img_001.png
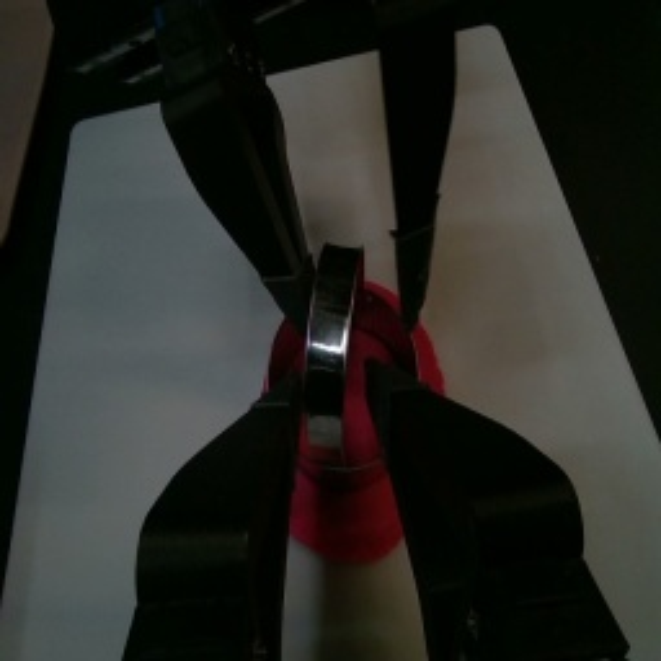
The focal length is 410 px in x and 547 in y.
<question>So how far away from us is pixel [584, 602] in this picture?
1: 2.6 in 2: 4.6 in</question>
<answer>1</answer>
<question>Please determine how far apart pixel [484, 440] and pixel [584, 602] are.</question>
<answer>1.2 in</answer>
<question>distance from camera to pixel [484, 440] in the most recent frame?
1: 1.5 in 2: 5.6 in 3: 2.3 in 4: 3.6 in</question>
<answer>4</answer>
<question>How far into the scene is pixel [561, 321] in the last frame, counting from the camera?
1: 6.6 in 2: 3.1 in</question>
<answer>1</answer>
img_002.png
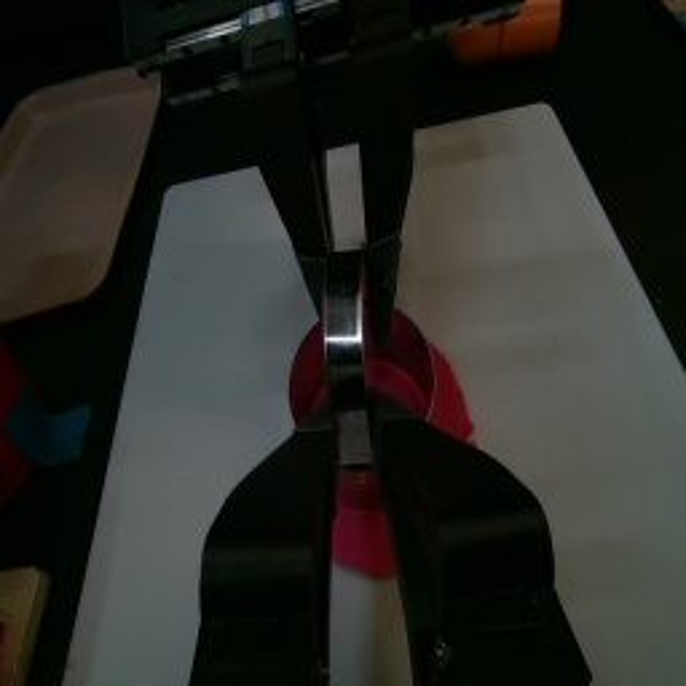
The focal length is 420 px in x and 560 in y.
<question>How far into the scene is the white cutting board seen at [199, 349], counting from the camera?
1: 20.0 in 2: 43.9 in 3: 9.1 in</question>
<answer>3</answer>
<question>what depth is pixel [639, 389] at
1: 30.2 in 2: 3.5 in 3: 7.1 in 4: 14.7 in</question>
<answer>3</answer>
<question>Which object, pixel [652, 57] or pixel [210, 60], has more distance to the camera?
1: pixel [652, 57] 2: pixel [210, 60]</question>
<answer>1</answer>
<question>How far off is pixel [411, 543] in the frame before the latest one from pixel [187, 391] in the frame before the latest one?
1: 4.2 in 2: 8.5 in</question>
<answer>1</answer>
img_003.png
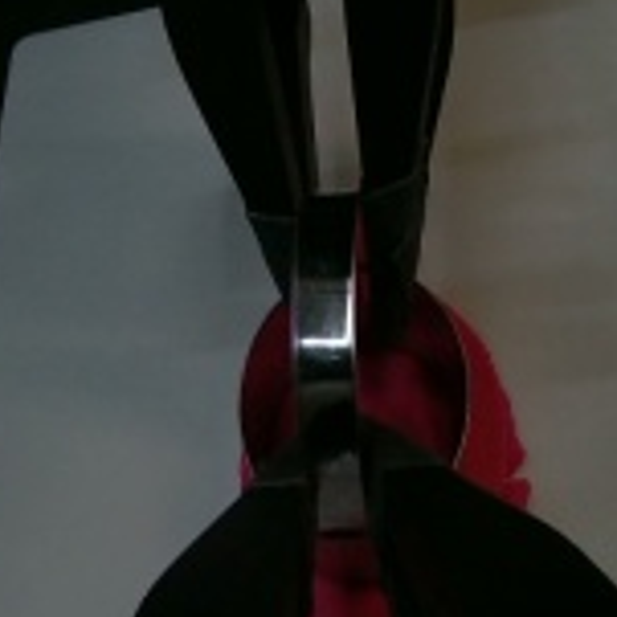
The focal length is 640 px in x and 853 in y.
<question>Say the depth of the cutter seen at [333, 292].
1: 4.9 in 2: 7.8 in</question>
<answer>1</answer>
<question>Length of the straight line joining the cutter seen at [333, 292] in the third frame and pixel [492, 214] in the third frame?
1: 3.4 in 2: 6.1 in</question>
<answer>1</answer>
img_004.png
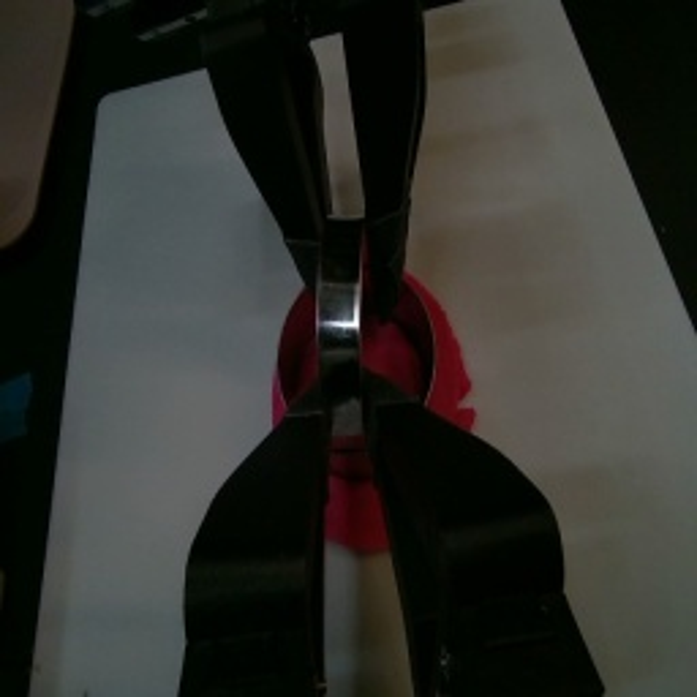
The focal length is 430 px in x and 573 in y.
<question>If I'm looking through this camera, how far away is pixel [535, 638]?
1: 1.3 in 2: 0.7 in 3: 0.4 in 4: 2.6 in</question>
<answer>4</answer>
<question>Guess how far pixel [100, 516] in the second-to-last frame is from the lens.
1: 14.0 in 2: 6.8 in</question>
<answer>2</answer>
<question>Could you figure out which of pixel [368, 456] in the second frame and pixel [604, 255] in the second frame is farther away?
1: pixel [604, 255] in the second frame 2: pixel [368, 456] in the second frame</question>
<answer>1</answer>
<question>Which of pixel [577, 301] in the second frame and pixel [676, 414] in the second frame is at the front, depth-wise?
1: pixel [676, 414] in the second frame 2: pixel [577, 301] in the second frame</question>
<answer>1</answer>
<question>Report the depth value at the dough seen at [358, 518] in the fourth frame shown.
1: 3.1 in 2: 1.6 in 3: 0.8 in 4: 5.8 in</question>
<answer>4</answer>
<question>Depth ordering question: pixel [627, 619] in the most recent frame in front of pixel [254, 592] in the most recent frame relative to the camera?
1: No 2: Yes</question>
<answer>1</answer>
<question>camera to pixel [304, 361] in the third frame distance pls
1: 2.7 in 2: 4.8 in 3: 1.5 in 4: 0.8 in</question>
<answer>2</answer>
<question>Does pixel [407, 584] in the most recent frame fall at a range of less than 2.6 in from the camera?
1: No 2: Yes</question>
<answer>1</answer>
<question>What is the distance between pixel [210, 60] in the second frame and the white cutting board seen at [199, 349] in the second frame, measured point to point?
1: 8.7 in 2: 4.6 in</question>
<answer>2</answer>
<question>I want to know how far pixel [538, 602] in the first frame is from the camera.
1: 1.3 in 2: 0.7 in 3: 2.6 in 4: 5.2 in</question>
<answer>3</answer>
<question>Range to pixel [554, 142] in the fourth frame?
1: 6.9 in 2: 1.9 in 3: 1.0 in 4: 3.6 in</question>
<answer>1</answer>
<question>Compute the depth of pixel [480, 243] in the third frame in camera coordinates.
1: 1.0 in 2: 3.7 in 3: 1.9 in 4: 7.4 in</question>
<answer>4</answer>
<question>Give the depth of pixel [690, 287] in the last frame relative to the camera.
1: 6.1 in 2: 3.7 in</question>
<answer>1</answer>
